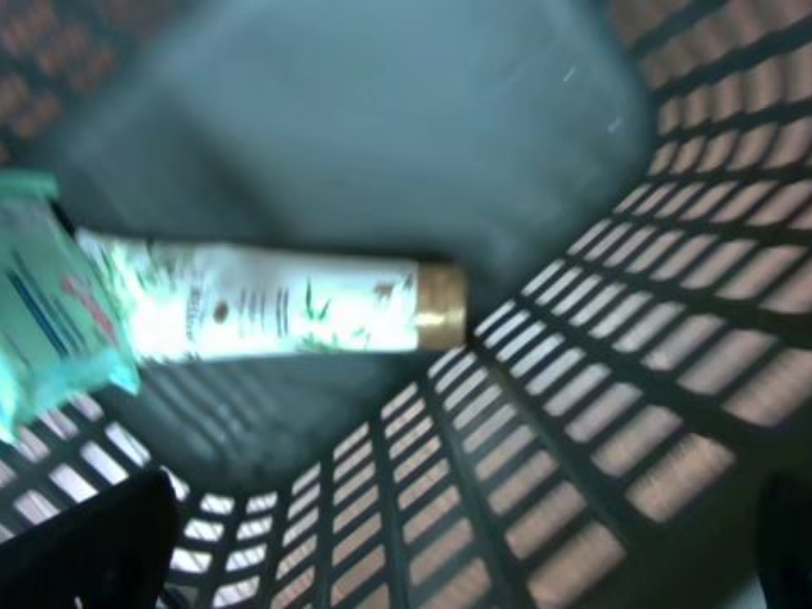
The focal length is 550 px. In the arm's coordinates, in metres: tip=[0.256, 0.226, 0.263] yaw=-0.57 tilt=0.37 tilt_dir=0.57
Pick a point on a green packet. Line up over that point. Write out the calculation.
Green packet: at (7, 286)
Going straight down, the gripper lands at: (393, 323)
Error right in the picture ≈ -0.177 m
Error up in the picture ≈ 0.020 m
Picture right, in the arm's axes = (cos(yaw), sin(yaw)) = (cos(-0.57), sin(-0.57)) = (0.842, -0.540)
Picture up, in the arm's axes = (-sin(yaw), cos(yaw)) = (0.540, 0.842)
Move = error right × picture right + error up × picture up = -0.177 × (0.842, -0.540) + 0.020 × (0.540, 0.842) = (-0.138, 0.112) m
Target = tip + move = (0.256, 0.226) + (-0.138, 0.112) = (0.118, 0.338) m
Length of the move = √((-0.138)² + 0.112²) = 0.178 m
Lined up to begin with (within 0.02 m)? 0.178 ≥ 0.02, so no
